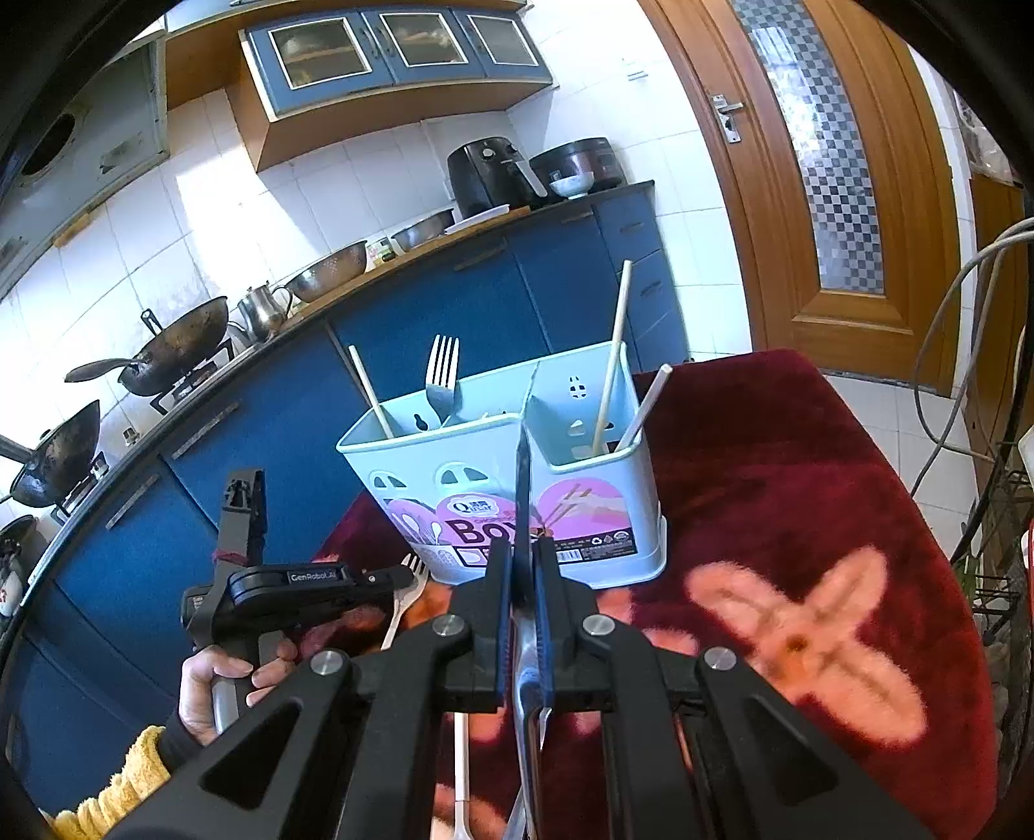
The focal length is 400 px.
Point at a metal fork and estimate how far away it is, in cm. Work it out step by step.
Location: (443, 362)
Endpoints: (437, 415), (445, 336)
Size in the image = sqrt((445 - 437)^2 + (415 - 336)^2) = 79 px
Real size ≈ 5.6 cm
Depth = focal length * real size / size in the image = 400 * 5.6 / 79 = 28.4 cm
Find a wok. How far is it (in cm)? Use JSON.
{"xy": [206, 327], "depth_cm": 60.3}
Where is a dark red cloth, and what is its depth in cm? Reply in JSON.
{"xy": [773, 483], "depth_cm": 26.0}
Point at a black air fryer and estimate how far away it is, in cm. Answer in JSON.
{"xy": [486, 176], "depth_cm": 98.9}
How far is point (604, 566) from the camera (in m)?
0.245
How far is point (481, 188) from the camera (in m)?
1.012
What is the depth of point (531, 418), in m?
0.247
